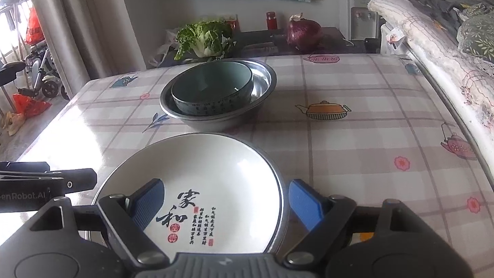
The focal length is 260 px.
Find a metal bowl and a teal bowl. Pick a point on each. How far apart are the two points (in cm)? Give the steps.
Metal bowl: pixel (264, 78), depth ≈ 35.3 cm
Teal bowl: pixel (215, 87), depth ≈ 38.7 cm
Gap across the image ≈ 7.1 cm
Depth gap = 38.7 − 35.3 = 3.4 cm
Total distance = √(gap across the image² + depth gap²) = √(7.1² + 3.4²) = 7.9 cm
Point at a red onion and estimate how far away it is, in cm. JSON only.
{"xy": [304, 35], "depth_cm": 57.6}
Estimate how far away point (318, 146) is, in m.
0.292
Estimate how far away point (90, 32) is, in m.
1.438
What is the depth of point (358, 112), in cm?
32.4
